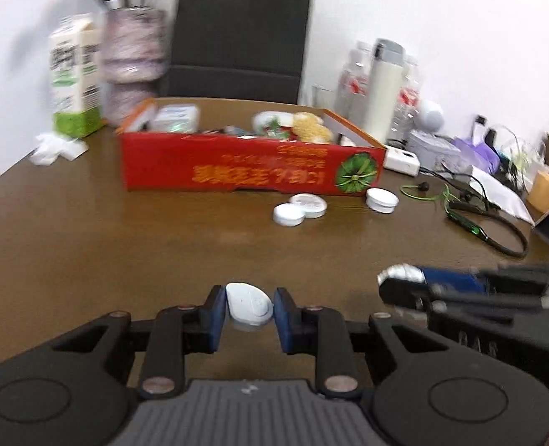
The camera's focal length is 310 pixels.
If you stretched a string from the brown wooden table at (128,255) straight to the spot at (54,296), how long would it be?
Roughly 76 mm.

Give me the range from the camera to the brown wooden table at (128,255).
Roughly 244 mm.

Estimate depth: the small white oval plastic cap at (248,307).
Roughly 142 mm.

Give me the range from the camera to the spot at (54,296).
Roughly 188 mm.

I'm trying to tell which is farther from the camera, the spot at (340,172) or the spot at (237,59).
The spot at (237,59).

